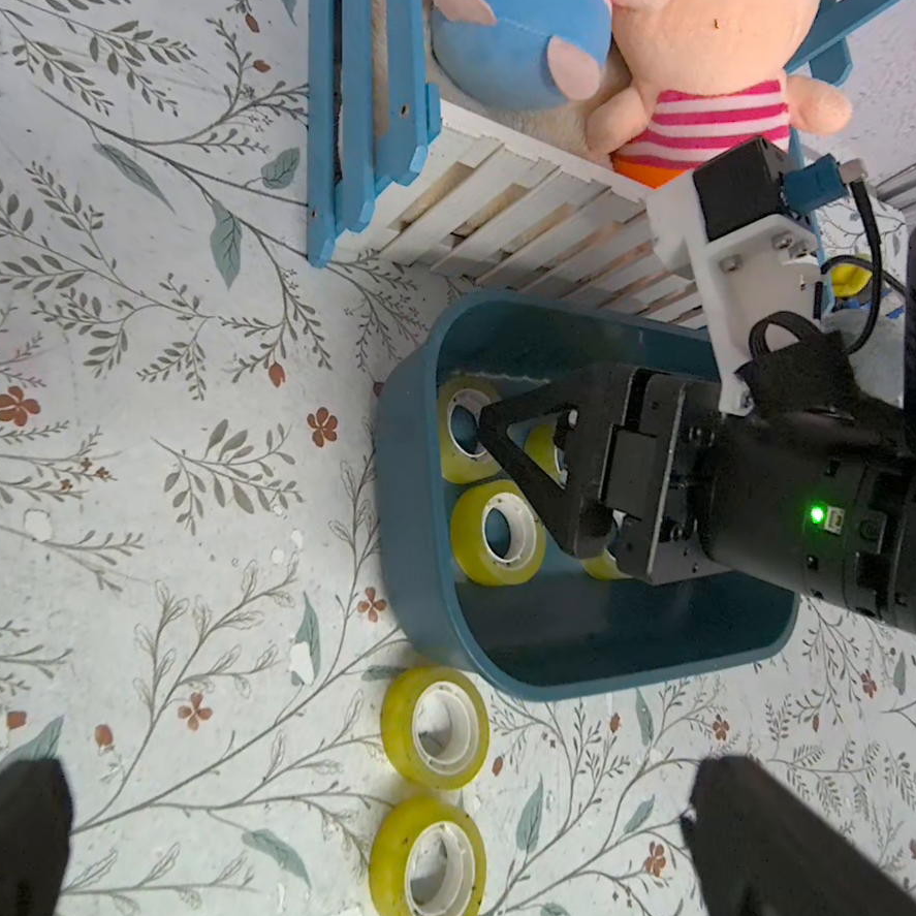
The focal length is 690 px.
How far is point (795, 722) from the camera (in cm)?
46.7
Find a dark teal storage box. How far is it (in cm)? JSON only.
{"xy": [561, 637], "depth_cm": 37.0}
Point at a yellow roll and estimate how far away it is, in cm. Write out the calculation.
Position in the image: (430, 861)
Edge pixels: (373, 843), (481, 901)
Span in the image = √((481 - 373)² + (901 - 843)²) = 123 px
Actual span ≈ 5.3 cm
Distance = focal length · actual span / span in the image = 690 · 5.3 / 123 = 29.7 cm
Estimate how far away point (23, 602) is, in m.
0.246
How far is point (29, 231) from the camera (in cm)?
27.7
